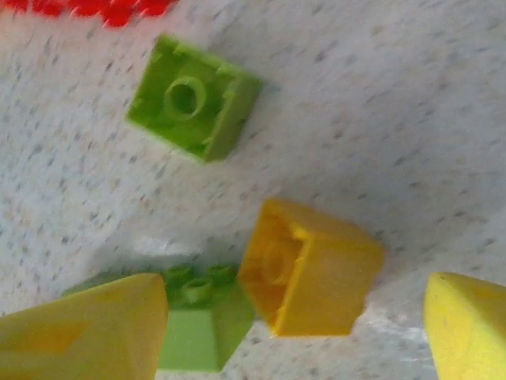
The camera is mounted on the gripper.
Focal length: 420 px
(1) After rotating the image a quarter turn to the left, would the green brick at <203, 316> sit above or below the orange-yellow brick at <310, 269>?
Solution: below
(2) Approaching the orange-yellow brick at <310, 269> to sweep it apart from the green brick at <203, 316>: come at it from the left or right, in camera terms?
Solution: left
